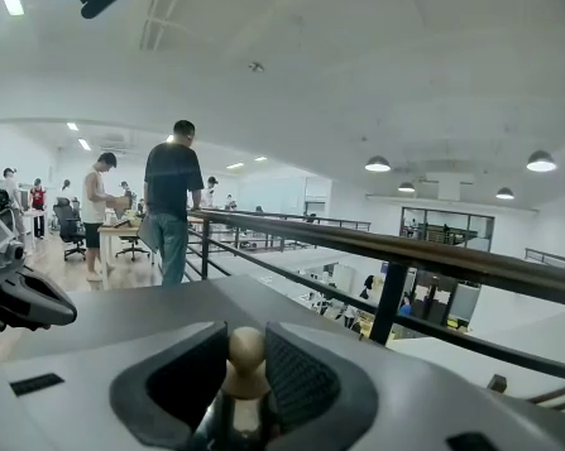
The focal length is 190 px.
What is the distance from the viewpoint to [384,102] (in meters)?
3.03

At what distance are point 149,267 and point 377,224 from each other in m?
6.63

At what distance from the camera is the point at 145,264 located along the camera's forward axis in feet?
8.84

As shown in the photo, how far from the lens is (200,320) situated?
0.46m

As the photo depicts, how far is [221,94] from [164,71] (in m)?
0.96

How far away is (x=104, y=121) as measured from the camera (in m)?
1.85

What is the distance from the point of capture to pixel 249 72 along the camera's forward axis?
2.53 metres

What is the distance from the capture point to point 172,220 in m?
1.47

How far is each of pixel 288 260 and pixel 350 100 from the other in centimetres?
334.9

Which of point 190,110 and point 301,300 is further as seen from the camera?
point 301,300

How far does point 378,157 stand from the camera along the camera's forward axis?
11.773ft

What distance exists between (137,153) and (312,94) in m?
5.51

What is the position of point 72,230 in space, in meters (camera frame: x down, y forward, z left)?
(0.061, 2.366, 4.013)

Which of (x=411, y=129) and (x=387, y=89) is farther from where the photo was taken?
(x=411, y=129)

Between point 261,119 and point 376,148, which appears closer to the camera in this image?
point 261,119

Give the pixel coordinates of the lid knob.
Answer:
(247, 349)

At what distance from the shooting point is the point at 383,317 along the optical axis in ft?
1.79

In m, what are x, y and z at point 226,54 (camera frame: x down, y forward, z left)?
(-2.500, 2.169, 0.699)
